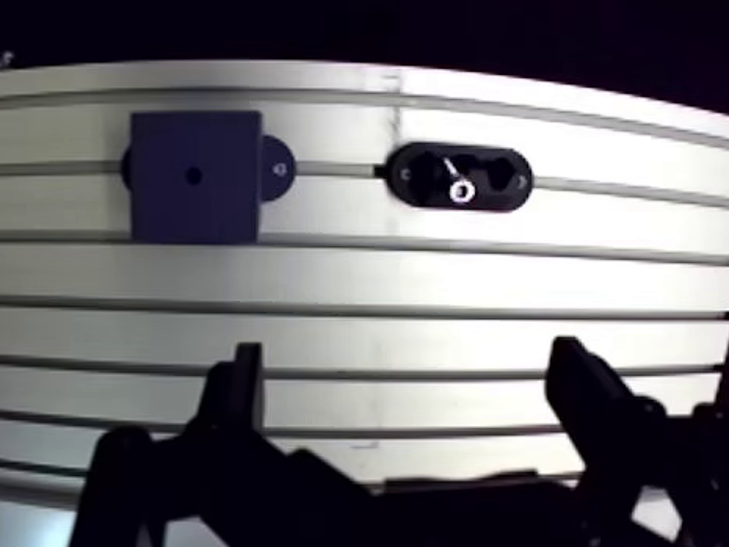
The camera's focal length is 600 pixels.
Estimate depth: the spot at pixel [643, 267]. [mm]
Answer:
452 millimetres
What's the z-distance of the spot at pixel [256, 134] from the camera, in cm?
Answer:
33 centimetres
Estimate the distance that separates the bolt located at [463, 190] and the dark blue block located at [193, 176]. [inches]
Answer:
6 inches
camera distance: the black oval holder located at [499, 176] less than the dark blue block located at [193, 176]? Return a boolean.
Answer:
false
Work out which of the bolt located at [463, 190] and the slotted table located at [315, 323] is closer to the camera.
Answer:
the bolt
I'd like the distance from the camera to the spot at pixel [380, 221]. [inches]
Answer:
16 inches
